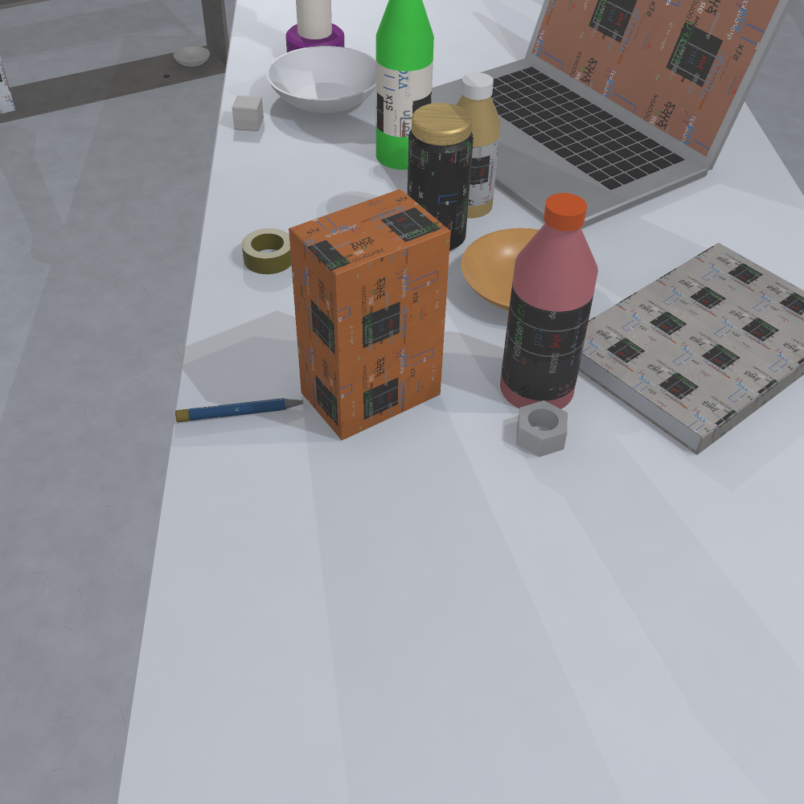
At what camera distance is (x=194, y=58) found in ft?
9.188

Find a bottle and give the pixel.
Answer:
(549, 308)

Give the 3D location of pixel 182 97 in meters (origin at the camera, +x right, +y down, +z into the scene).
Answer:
(-0.599, -0.829, 2.664)

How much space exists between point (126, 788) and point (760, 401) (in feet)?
1.864

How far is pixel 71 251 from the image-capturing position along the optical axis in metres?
2.162

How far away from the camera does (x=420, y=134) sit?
88.6 cm

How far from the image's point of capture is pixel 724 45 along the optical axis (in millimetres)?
1036

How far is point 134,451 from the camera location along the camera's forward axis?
1745 mm

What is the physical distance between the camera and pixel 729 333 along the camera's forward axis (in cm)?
86.3

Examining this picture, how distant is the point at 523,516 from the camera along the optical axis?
739 mm

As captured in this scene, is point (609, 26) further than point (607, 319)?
Yes

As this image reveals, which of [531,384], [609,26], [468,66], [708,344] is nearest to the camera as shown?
[531,384]

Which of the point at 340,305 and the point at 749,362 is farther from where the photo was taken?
the point at 749,362

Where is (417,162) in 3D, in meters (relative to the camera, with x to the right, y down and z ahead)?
(0.014, -0.222, 0.905)

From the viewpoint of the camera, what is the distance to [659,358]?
0.838 meters

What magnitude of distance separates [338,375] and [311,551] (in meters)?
0.133

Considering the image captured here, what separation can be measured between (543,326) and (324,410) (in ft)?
0.622

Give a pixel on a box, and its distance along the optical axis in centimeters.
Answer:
[370, 309], 71.4 centimeters

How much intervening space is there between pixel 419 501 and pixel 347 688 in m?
0.165
